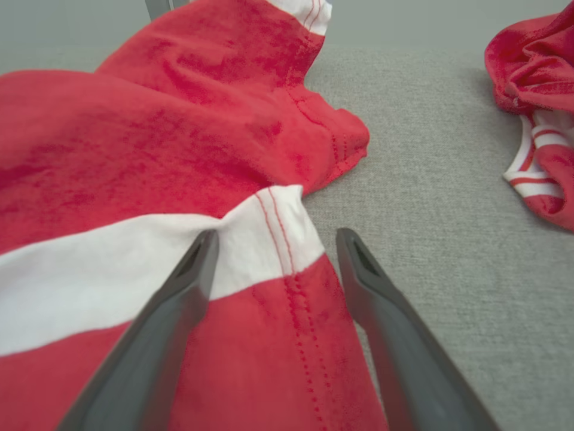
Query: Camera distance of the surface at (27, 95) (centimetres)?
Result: 10.0 cm
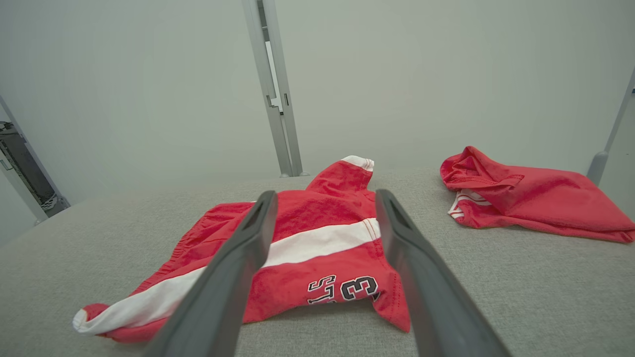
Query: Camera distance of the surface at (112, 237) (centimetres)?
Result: 38.4 cm
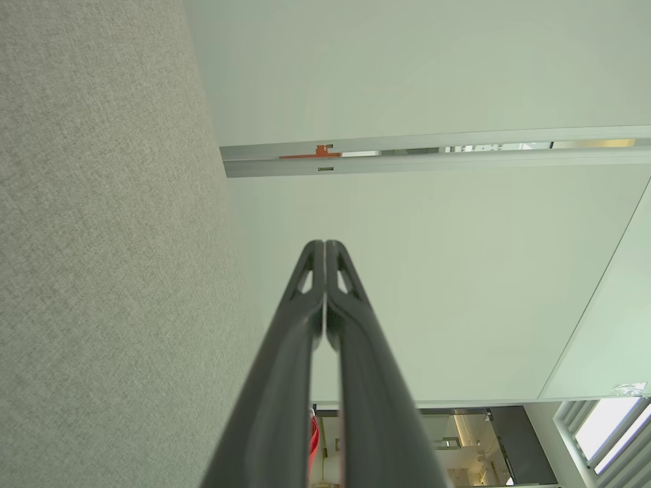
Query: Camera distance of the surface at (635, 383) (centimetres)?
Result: 113.9 cm
